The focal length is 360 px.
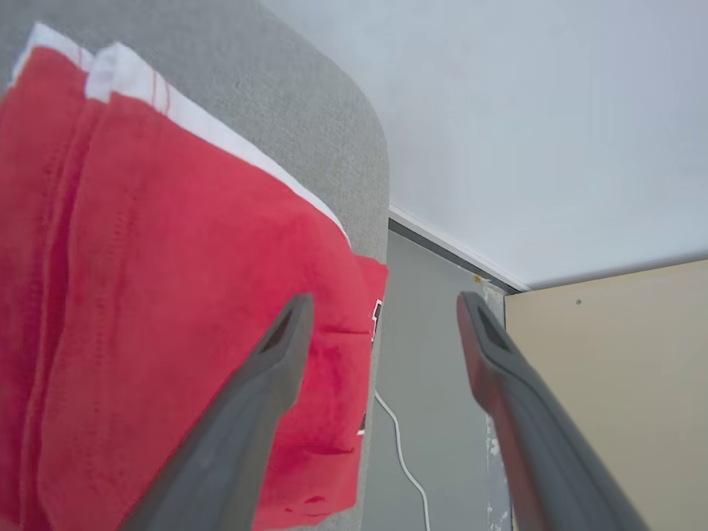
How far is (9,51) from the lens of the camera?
171 millimetres

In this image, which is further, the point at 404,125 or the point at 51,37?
the point at 404,125

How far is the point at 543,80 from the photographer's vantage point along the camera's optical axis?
420mm

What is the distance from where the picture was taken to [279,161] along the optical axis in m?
0.261

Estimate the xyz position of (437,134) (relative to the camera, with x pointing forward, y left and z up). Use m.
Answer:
(0.524, -0.121, 0.189)

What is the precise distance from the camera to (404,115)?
1.647ft

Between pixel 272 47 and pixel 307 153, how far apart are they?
8.4 centimetres

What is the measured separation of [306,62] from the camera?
1.031ft

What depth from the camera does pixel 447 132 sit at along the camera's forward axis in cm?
51.9

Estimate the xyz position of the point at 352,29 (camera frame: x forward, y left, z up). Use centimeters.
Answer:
(40.6, 0.1, 25.3)

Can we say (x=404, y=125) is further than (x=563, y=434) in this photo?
Yes

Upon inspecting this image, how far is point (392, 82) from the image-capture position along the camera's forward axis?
45.8 cm

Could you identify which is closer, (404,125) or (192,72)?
(192,72)

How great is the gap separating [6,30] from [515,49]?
1.401 ft

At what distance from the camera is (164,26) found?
228mm

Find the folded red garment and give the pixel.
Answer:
[108, 294]

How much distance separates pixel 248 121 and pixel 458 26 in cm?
27.5

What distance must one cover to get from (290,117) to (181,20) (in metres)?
0.083
